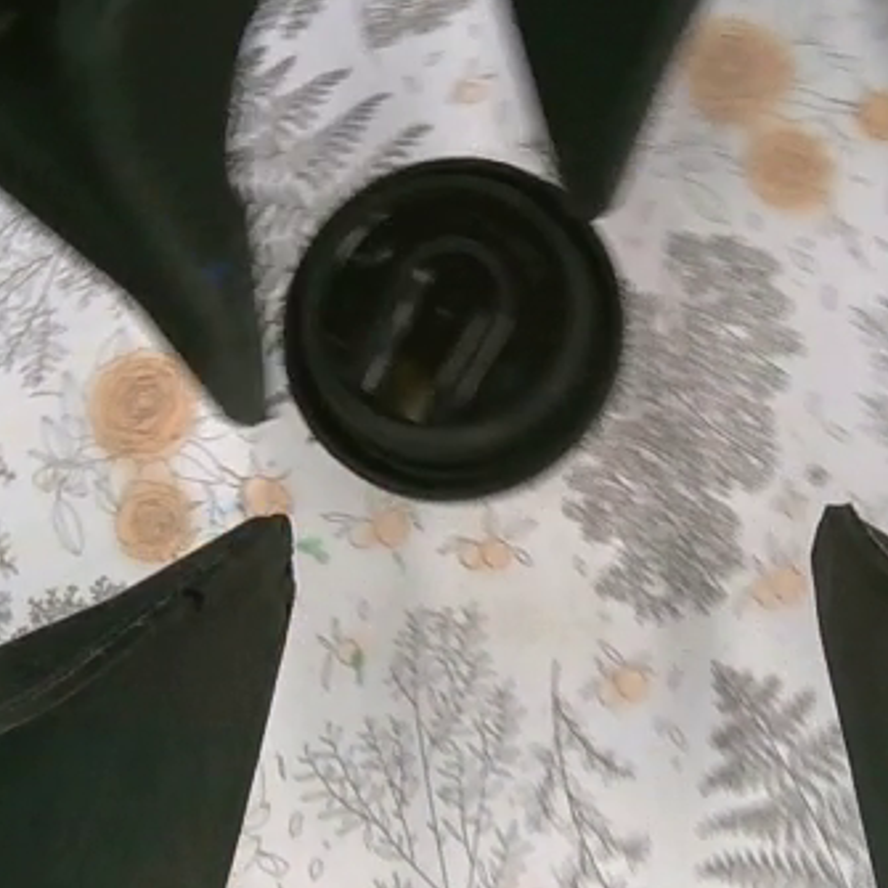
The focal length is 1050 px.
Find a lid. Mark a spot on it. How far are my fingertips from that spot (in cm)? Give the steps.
Where the fingertips would meet: pixel (553, 540), depth ≈ 14.9 cm
Lid: pixel (451, 308), depth ≈ 24.6 cm
Forward = object depth - fingertip depth = 24.6 - 14.9 = 9.7 cm
Right of the fingertips ≈ -2.5 cm
Down from the fingertips ≈ -4.2 cm
Straight-line distance = sqrt(forward^2 + right^2 + down^2) = sqrt(9.7^2 + (-2.5)^2 + (-4.2)^2) = 10.9 cm
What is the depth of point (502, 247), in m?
0.248
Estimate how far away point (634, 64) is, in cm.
20.0
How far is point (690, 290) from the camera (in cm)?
35.6
